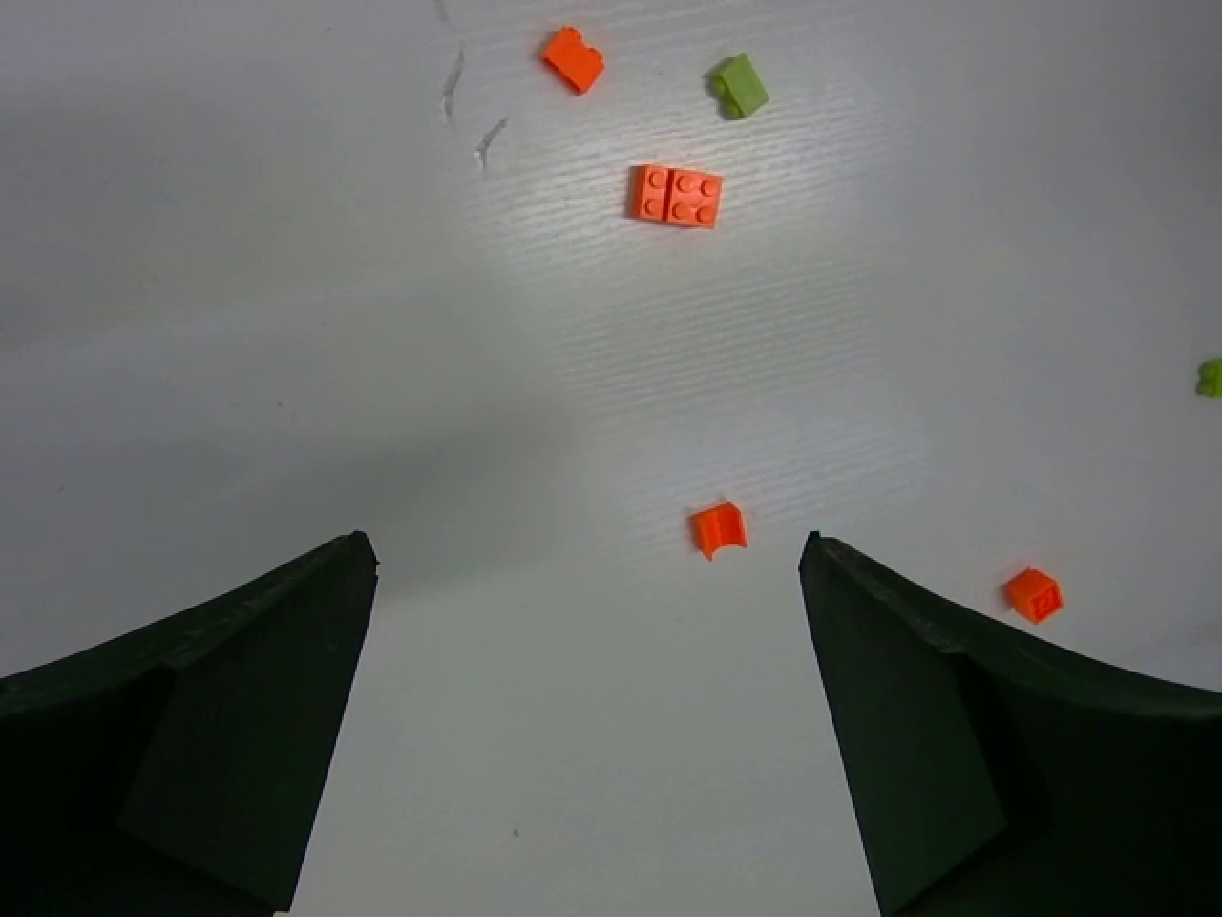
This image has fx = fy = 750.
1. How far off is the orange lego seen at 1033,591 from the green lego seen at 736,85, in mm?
Best guess: 246mm.
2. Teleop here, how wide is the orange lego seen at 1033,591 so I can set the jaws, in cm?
Around 2.1cm, I'd say.
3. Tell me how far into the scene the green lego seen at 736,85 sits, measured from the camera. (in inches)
About 8.9in.
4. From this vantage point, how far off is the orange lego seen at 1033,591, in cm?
32.5cm from the camera.
